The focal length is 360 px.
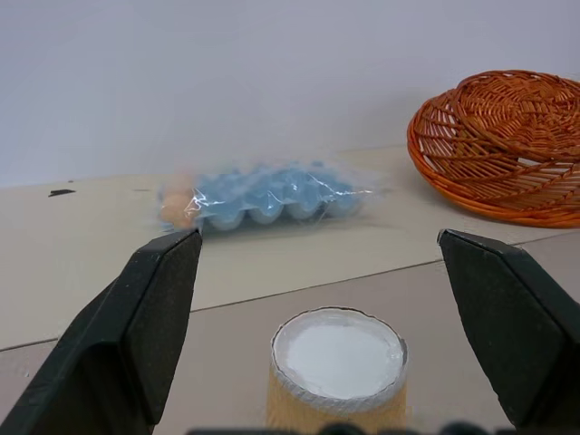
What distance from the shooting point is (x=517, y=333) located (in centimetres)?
6.9

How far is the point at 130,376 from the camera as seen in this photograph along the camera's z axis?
0.201 feet

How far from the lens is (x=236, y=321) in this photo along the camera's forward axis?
0.274m

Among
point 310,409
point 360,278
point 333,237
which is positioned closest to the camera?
point 310,409

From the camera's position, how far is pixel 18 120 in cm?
52.5

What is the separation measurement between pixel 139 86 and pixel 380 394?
572mm

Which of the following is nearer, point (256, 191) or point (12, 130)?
point (256, 191)

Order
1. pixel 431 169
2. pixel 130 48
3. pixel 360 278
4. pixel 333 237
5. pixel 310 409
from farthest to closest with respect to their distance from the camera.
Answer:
pixel 130 48, pixel 431 169, pixel 333 237, pixel 360 278, pixel 310 409

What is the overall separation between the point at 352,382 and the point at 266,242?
26.4 centimetres

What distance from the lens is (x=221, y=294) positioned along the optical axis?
30.4cm

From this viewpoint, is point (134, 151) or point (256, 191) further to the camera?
point (134, 151)

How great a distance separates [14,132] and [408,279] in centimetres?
59.2

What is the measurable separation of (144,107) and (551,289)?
0.603m

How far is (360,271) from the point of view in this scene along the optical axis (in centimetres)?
33.1

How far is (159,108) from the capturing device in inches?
22.45

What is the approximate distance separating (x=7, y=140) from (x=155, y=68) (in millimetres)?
246

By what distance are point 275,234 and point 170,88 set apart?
329 millimetres

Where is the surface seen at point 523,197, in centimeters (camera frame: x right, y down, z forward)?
(26.3, -2.5, 40.0)

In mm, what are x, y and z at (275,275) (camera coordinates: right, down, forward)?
(-14, 52, 328)

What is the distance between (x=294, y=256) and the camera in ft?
1.169

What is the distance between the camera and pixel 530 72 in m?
0.508

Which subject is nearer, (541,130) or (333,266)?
(333,266)

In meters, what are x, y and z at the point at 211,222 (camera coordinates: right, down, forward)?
(-0.085, 0.004, 0.384)
